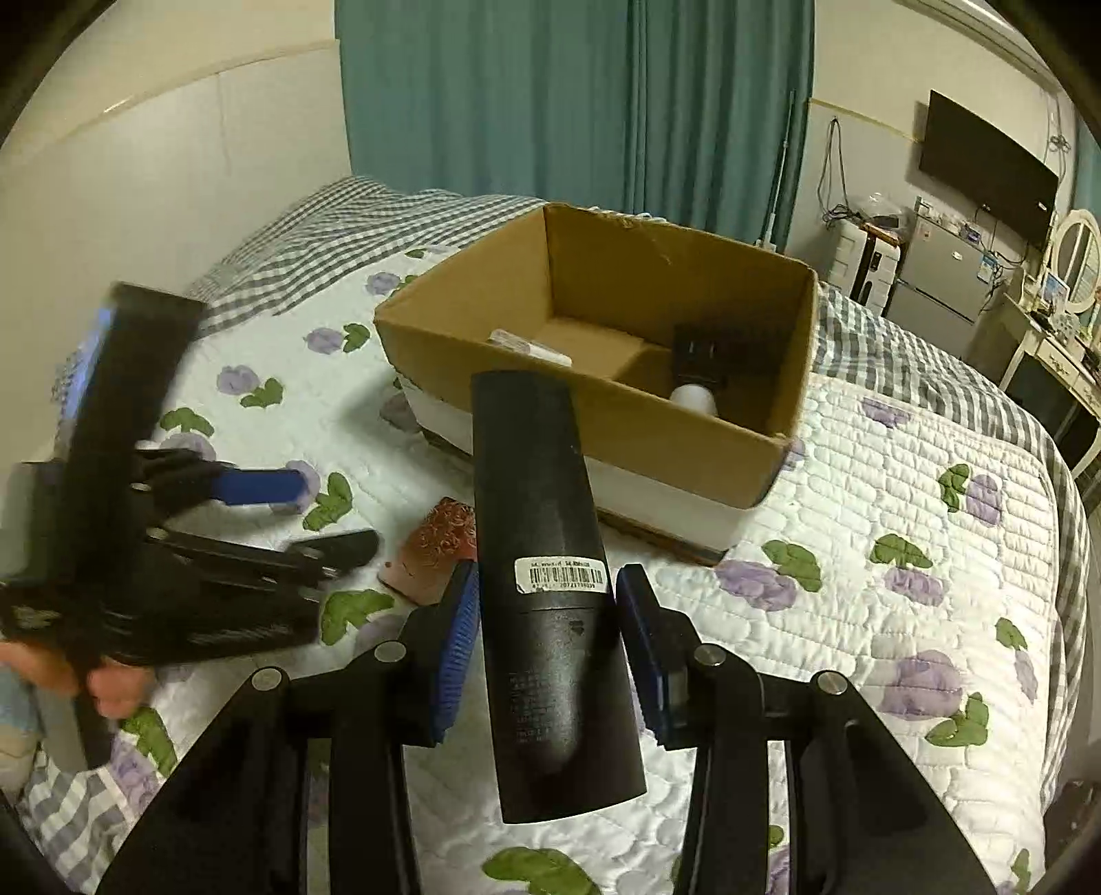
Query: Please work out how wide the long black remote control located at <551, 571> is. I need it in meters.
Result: 0.036 meters
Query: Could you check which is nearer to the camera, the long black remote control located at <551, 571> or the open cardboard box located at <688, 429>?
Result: the long black remote control
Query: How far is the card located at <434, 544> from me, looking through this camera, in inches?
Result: 9.6 inches
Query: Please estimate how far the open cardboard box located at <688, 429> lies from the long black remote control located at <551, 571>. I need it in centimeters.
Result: 7.9 centimeters
